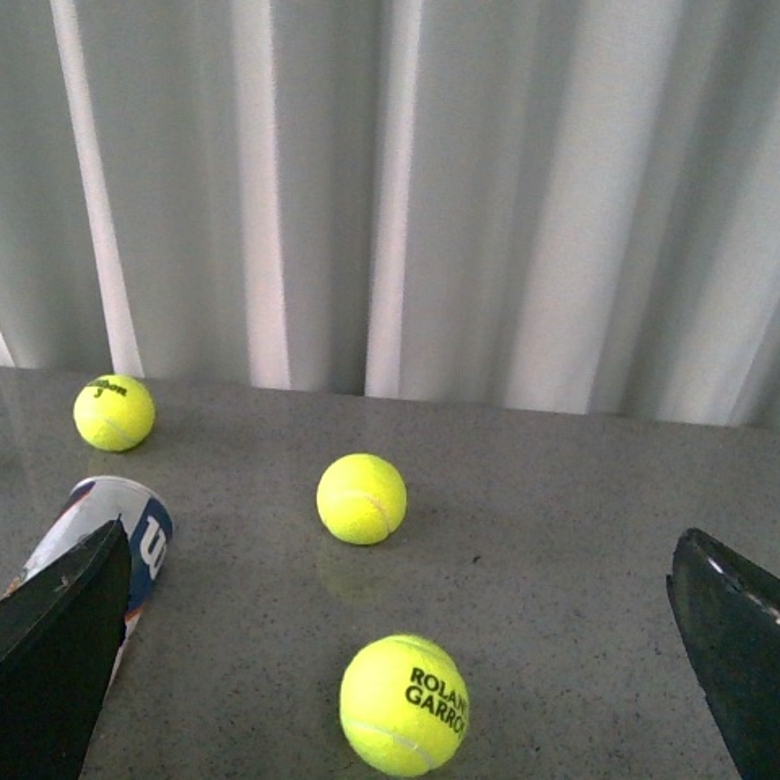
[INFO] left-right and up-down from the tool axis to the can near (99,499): Left by 0.155 meters and down by 0.184 meters.
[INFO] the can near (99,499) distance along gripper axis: 0.237 meters.
